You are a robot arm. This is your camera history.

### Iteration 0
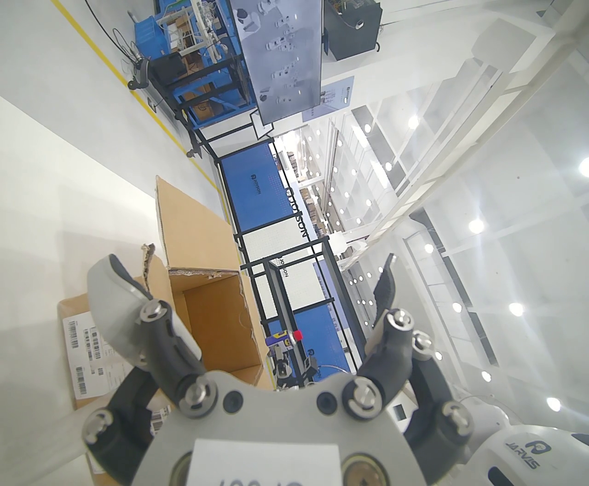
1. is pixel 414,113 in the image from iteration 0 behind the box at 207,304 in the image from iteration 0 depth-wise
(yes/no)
Yes

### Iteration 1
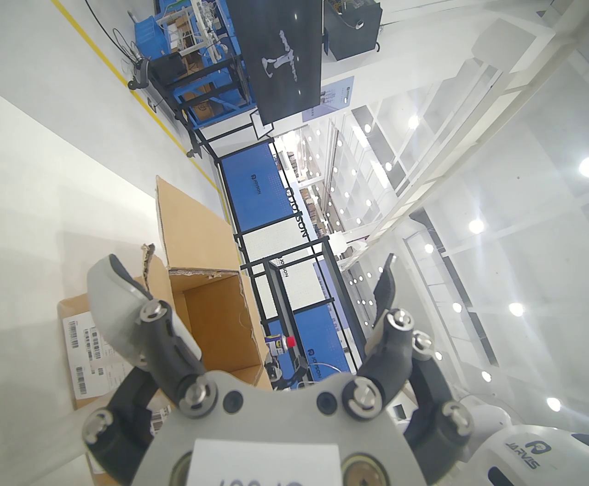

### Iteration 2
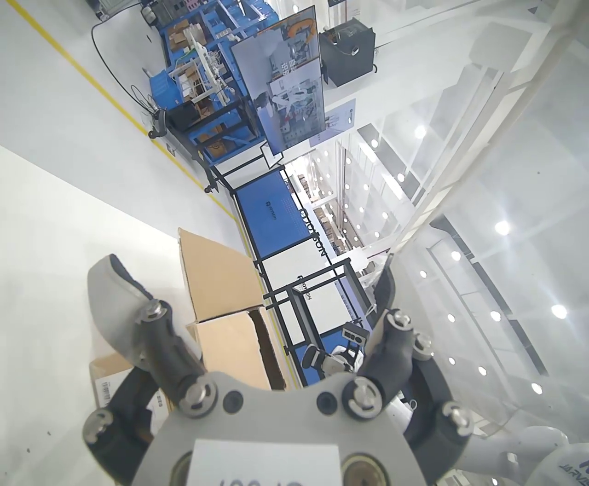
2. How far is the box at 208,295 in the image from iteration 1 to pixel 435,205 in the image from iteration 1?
~5.78 m

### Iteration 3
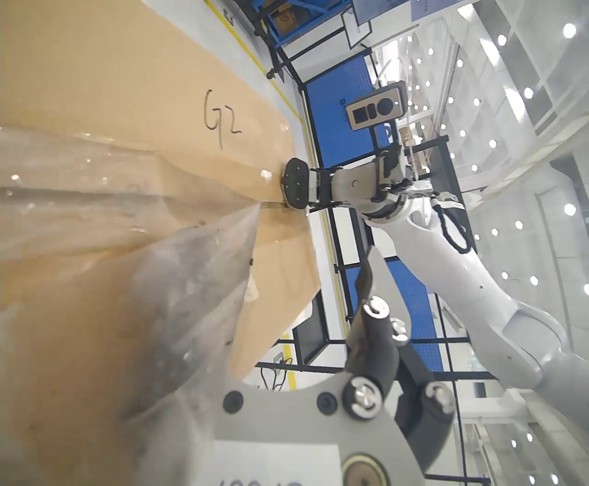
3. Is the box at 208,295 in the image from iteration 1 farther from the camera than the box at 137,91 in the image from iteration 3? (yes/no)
Yes
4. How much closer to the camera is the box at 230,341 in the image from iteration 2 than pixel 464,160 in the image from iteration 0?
4.01 m
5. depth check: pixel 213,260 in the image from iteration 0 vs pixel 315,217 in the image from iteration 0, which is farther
Pixel 315,217 in the image from iteration 0
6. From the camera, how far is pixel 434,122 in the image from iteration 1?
~4.21 m
